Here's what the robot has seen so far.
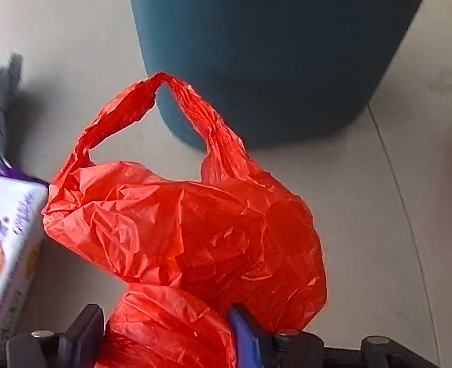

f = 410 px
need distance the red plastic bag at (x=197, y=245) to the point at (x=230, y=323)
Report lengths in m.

0.027

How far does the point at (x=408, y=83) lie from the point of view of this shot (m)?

0.432

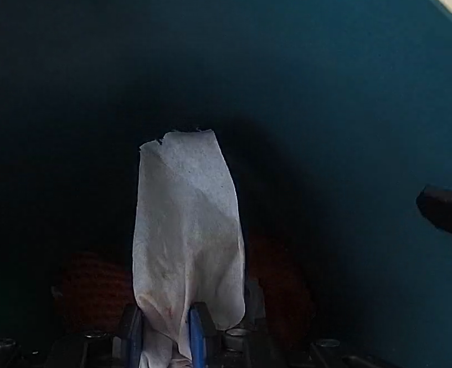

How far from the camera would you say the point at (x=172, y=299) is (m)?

0.141

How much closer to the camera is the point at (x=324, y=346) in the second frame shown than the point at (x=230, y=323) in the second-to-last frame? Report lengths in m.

0.027

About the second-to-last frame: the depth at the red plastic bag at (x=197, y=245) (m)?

0.131

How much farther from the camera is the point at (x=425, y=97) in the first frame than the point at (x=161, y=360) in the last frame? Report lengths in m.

0.288

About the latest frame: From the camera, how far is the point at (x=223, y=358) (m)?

0.100

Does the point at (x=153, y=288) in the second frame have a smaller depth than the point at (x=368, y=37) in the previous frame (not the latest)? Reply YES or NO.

YES

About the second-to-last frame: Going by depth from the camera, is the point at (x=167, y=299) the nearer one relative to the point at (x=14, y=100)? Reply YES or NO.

YES

